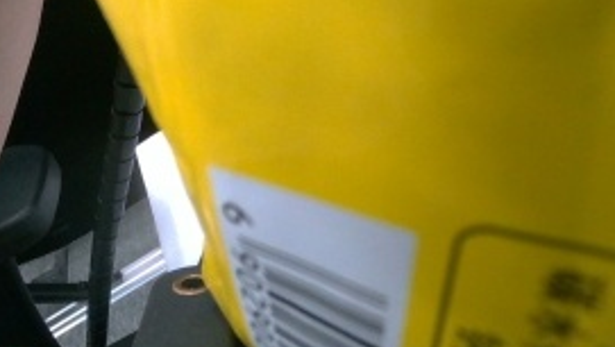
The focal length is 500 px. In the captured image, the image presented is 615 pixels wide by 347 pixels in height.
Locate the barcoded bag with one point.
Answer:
(518, 137)

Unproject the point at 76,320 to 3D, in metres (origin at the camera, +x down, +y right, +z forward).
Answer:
(0.372, -0.582, 1.242)

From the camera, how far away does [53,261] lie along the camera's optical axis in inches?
54.61

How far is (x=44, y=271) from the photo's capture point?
1377mm

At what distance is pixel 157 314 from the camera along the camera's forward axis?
0.09 metres

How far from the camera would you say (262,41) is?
51 millimetres

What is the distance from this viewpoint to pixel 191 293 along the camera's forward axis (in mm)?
96

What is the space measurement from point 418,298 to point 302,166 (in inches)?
0.80

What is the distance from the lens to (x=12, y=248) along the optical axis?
0.25 meters

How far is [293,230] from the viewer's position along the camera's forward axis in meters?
0.06

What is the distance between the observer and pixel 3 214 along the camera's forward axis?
0.25 meters

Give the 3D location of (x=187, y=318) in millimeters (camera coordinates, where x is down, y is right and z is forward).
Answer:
(26, -22, 89)

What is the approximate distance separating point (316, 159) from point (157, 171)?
1.130ft

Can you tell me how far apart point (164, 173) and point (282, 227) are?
329 millimetres
